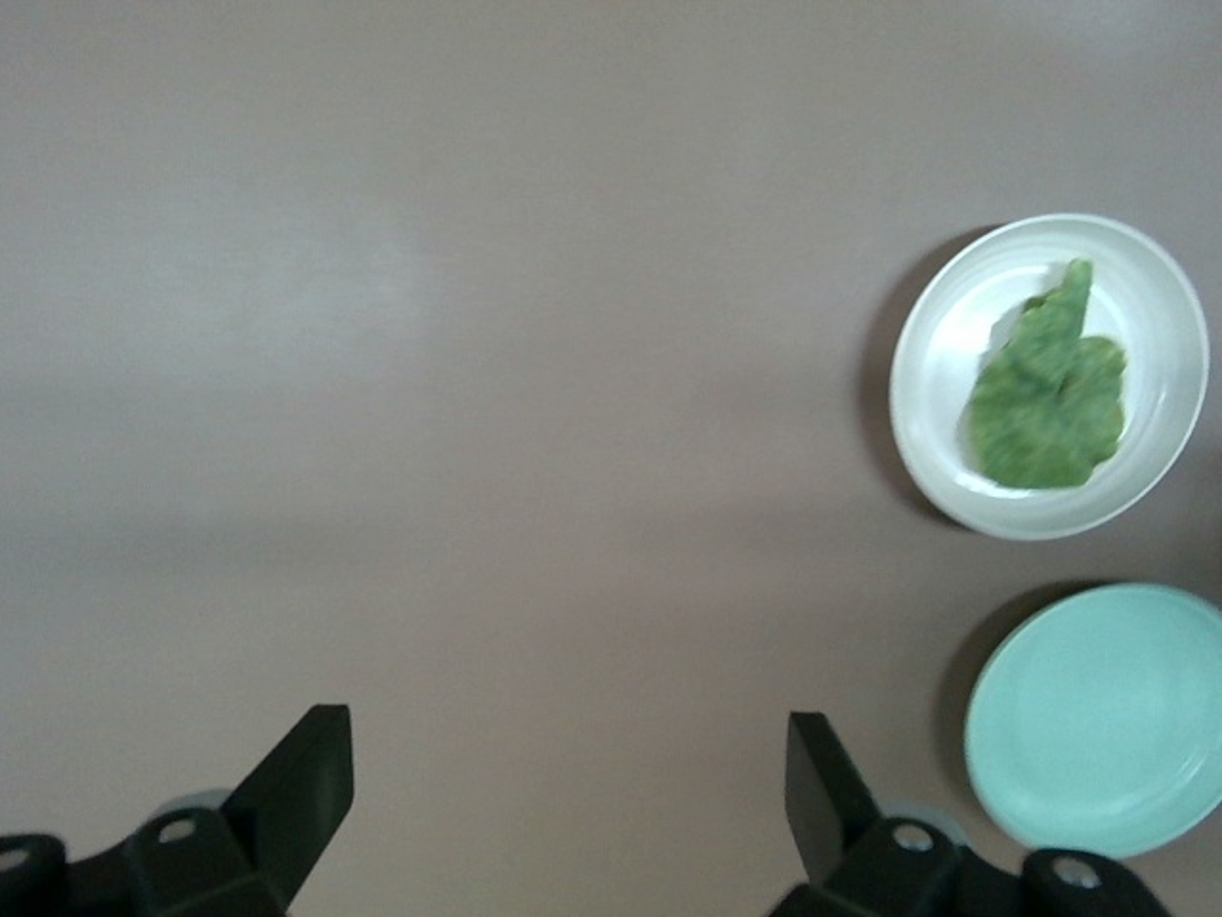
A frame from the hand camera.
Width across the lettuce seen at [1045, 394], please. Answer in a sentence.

I'd estimate 9.1 centimetres.

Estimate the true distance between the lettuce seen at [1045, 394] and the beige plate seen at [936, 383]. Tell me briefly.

About 6.6 centimetres apart.

